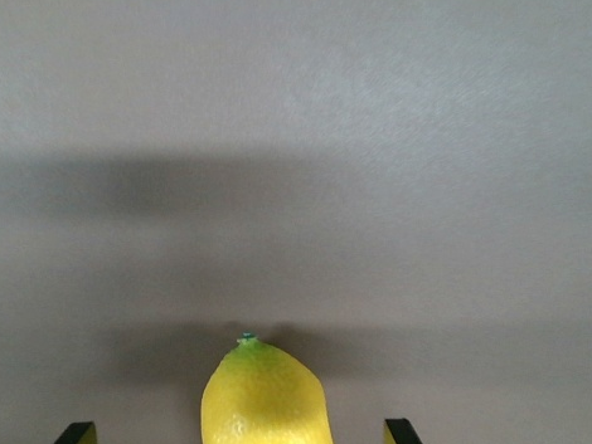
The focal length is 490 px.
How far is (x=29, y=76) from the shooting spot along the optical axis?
0.728 ft

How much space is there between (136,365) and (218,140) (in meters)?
0.123

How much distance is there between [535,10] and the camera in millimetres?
218

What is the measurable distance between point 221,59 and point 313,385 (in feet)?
0.502

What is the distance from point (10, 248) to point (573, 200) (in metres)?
0.272

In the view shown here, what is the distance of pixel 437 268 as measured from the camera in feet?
0.777

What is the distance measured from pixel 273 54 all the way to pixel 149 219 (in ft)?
0.315

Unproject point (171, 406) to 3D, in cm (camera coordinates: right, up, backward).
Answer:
(-6.5, -9.8, -24.9)

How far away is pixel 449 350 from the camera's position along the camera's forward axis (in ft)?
0.800

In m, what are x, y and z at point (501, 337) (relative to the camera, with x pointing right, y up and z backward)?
(0.102, -0.058, -0.243)

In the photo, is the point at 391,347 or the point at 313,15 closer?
the point at 313,15

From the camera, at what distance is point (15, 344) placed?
243 mm

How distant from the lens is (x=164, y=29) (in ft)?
0.718

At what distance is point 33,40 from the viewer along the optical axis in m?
0.219

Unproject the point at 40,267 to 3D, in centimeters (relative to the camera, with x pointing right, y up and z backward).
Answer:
(-12.8, -2.3, -23.7)

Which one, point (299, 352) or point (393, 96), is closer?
point (393, 96)

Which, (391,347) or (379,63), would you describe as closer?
(379,63)

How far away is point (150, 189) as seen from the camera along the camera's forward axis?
23.0cm

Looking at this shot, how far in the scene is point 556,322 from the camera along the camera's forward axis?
24.1cm

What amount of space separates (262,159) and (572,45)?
0.144 meters

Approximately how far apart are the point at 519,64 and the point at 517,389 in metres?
0.157
